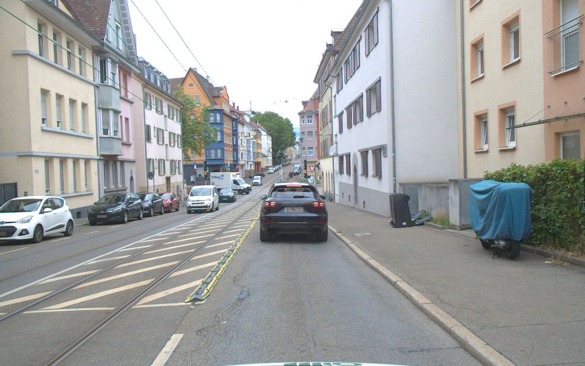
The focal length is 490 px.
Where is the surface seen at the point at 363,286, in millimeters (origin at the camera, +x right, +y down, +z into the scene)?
(1059, 1620, 7834)

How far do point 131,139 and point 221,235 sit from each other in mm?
25560

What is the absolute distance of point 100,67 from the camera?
32.7m

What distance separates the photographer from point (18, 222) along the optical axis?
15.7 meters

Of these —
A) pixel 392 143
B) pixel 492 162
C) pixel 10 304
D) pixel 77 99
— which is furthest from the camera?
pixel 77 99

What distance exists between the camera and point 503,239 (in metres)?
8.85

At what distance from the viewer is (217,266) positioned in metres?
9.88

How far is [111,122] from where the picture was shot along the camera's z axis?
33.3 metres

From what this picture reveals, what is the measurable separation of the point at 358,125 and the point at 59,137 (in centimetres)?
1638

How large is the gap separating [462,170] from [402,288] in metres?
14.1

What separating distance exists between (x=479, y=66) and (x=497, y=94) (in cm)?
249

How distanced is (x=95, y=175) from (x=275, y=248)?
873 inches

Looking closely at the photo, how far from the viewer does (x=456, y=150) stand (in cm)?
2072

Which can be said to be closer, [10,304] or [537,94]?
[10,304]

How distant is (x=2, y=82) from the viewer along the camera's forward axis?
23302 mm

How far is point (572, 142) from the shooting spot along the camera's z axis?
13196mm

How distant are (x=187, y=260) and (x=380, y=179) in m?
13.0

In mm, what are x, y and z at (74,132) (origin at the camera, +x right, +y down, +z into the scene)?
(-13116, -2639, 28901)

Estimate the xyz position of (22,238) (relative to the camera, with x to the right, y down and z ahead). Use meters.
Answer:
(-8.72, 1.75, 15.60)

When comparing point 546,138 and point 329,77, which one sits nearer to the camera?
point 546,138

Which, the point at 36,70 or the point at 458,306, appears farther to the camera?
the point at 36,70

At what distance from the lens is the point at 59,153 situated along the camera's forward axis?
26315 millimetres

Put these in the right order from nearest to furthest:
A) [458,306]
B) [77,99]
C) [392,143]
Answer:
[458,306] → [392,143] → [77,99]
